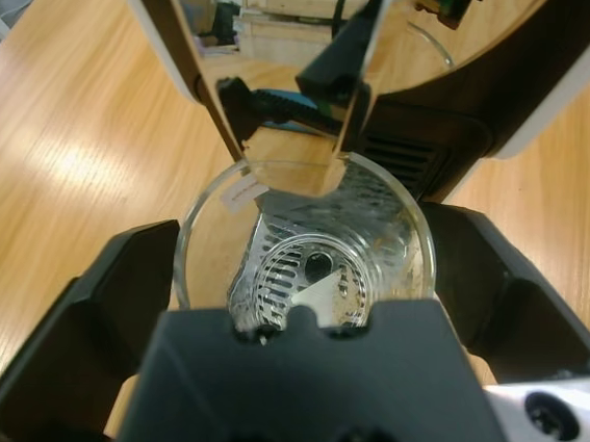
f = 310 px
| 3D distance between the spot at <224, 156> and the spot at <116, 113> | 103 mm |
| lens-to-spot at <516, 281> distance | 70 mm |
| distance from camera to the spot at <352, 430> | 39 mm |
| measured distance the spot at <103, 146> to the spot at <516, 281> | 275 mm |
